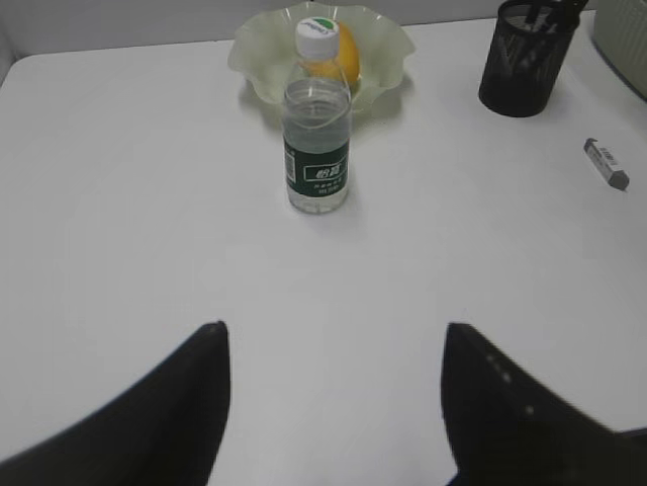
<question>How far past the fingertips, in the pointing direction, is the bottle?</question>
<answer>11.7 in.</answer>
<question>How far apart sideways are the gripper tips and the bottle, and in what direction?</question>
<answer>Roughly 0.3 in left for the bottle.</answer>
<question>What vertical jog, in the gripper's frame, puts the fingertips in line with the bottle?</question>
<answer>1.1 in up.</answer>
